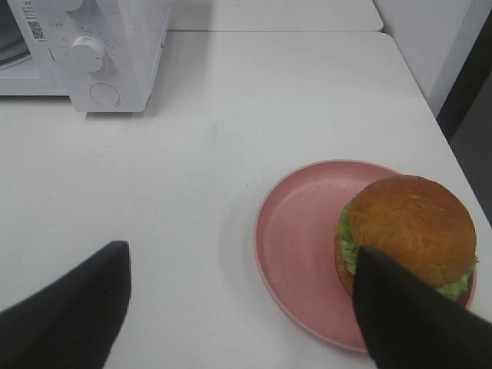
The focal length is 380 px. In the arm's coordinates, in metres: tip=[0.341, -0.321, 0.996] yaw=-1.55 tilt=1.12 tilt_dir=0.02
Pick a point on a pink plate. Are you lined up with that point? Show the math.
Pink plate: at (296, 246)
Spot straight below the gripper: below the image
Gap right in the image ≈ 0.057 m
Gap up in the image ≈ 0.152 m
Image right, in the arm's axes = (cos(yaw), sin(yaw)) = (cos(-1.55), sin(-1.55)) = (0.021, -1.000)
Image up, in the arm's axes = (-sin(yaw), cos(yaw)) = (1.000, 0.021)
Move = gap right · image right + gap up · image up = 0.057 · (0.021, -1.000) + 0.152 · (1.000, 0.021) = (0.153, -0.054) m
Goal = tip + move = (0.341, -0.321) + (0.153, -0.054) = (0.494, -0.375) m
Distance to move = √(0.153² + (-0.054)²) = 0.162 m
Lined up (within 0.02 m)? 0.162 ≥ 0.02, so no
